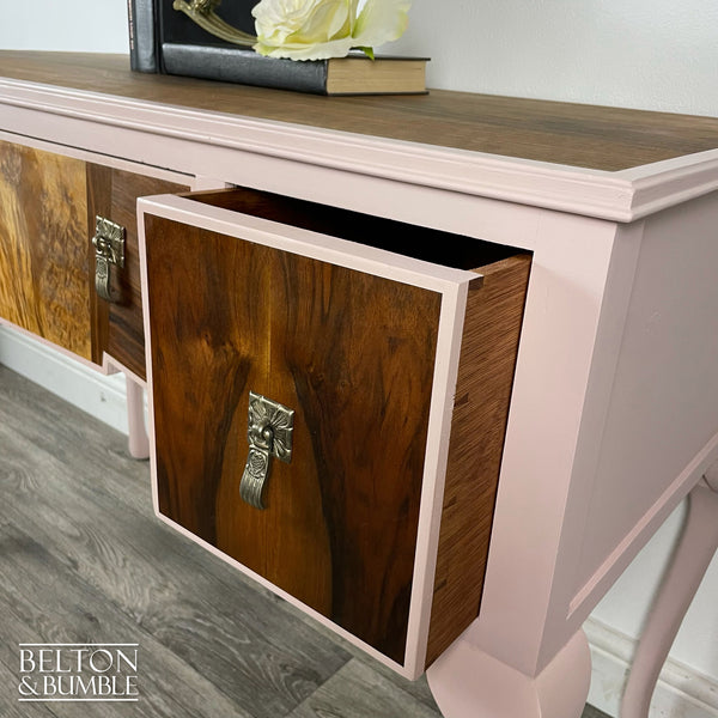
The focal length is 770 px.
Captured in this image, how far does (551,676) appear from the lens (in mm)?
466

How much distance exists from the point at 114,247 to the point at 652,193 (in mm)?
433

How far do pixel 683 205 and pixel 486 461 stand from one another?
6.8 inches

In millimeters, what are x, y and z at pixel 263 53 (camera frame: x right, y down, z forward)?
(-85, -274, 695)

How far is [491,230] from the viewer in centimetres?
39

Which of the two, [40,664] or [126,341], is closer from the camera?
[126,341]

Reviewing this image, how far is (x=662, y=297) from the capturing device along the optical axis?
0.43m

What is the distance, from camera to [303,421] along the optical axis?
42 centimetres

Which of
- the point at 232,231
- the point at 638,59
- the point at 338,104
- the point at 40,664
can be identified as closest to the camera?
the point at 232,231

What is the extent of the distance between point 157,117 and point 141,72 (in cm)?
33

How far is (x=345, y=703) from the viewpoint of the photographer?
3.23 ft

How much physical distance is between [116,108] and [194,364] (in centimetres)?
24

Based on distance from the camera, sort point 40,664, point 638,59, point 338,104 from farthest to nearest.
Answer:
point 40,664 > point 638,59 > point 338,104

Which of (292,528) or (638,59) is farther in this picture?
(638,59)

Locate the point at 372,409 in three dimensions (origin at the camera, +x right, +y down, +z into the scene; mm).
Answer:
(7, 25, 387)

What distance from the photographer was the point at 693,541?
0.80m

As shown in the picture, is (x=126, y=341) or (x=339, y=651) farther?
(x=339, y=651)

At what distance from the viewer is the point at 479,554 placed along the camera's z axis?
439 millimetres

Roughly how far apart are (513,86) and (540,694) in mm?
624

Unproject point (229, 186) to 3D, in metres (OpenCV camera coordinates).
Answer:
(-0.09, -0.12, 0.53)

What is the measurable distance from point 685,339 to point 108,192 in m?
0.45

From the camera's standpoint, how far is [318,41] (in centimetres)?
66

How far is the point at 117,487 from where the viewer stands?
1.40 metres
